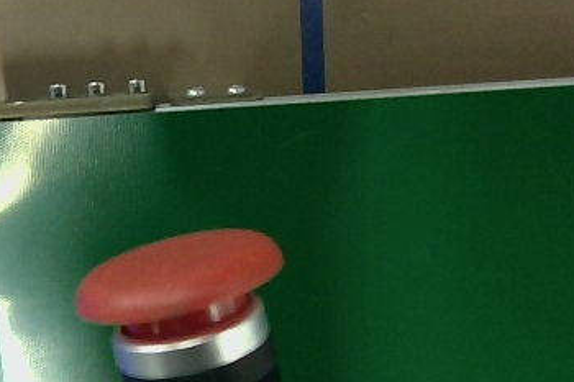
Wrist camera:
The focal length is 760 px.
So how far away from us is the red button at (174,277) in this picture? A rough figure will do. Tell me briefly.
From the viewpoint of this photo, the red button at (174,277) is 132 mm away.
